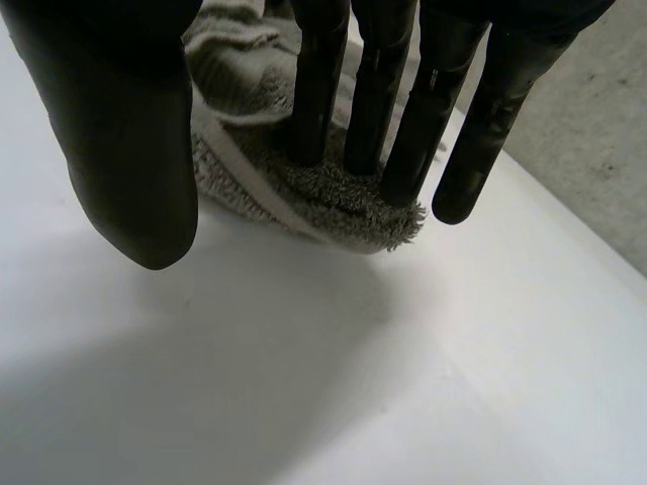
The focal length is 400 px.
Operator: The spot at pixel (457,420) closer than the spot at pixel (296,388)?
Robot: no
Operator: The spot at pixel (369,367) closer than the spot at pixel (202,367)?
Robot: no
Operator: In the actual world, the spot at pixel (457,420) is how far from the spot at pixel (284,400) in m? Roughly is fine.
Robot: 0.07 metres
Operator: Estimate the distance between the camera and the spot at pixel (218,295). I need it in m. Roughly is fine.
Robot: 0.13 metres
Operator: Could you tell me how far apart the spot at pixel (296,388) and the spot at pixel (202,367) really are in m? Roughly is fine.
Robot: 0.03 metres
